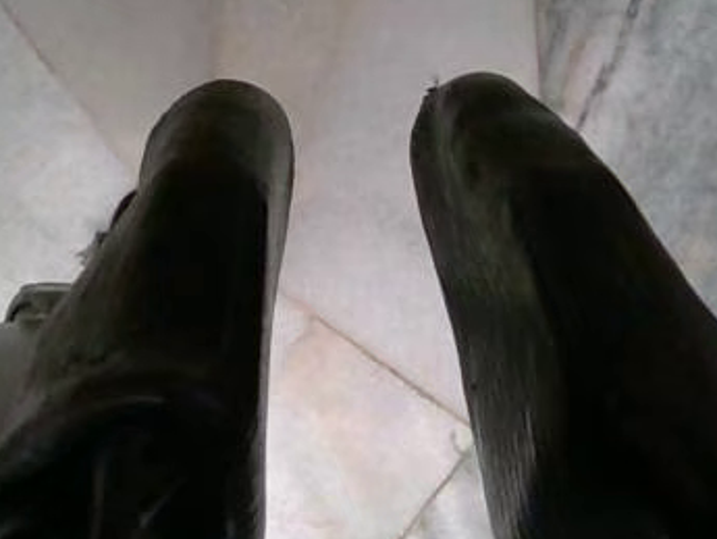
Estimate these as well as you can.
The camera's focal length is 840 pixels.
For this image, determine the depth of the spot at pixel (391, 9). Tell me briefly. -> Roughly 24.3 inches.
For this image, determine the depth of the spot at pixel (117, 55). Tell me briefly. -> Roughly 23.4 inches.
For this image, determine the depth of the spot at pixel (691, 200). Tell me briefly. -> Roughly 27.2 inches.
